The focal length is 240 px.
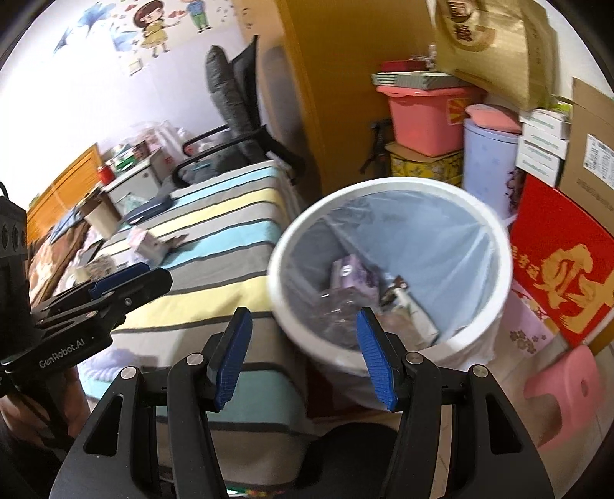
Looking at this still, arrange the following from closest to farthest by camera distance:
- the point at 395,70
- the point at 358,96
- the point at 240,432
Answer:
1. the point at 240,432
2. the point at 395,70
3. the point at 358,96

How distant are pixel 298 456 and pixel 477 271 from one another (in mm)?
237

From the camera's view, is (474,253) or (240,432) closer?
(240,432)

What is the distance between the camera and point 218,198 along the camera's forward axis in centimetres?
42.6

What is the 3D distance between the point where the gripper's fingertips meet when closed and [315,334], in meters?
0.052

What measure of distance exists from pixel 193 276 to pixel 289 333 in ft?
0.520

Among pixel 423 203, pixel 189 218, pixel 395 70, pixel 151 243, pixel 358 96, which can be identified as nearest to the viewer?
pixel 423 203

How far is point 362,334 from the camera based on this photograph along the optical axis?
0.106 m

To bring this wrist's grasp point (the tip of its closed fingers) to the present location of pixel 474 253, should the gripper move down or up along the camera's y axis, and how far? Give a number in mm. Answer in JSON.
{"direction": "up", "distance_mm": 37}

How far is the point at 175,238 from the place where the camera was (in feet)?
1.070

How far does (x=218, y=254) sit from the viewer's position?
0.294 meters

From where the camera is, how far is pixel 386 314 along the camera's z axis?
280 millimetres

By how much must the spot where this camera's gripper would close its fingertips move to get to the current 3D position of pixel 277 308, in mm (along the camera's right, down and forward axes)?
(-21, 10, 73)

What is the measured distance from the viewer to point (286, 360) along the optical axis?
18.5cm

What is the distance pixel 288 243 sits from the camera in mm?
266

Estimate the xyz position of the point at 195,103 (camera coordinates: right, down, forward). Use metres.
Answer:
(-0.591, -0.853, 1.041)

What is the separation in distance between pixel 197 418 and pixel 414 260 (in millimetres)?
320

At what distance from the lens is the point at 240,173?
492 mm

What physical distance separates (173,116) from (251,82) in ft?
2.811

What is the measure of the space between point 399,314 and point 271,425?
0.665ft

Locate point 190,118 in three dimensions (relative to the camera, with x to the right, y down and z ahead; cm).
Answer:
(-62.5, -77.3, 108.1)

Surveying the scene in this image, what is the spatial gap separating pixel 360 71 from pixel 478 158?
41.7 centimetres

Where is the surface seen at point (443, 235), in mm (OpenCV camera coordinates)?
(176, -24, 253)

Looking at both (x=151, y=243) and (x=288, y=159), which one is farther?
(x=288, y=159)

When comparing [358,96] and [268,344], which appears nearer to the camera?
[268,344]

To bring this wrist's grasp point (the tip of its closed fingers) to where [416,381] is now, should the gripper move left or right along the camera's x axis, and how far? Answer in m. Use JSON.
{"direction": "right", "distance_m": 0.037}

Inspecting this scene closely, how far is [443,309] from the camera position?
250mm
